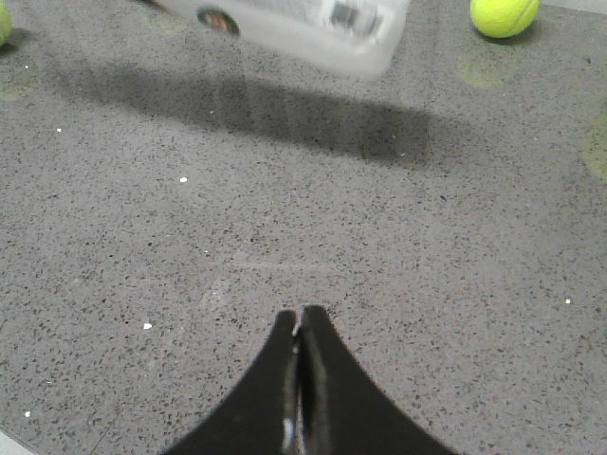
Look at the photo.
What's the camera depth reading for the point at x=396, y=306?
approx. 30.6 cm
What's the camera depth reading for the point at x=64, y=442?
approx. 25.9 cm
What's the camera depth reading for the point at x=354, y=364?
approx. 8.6 cm
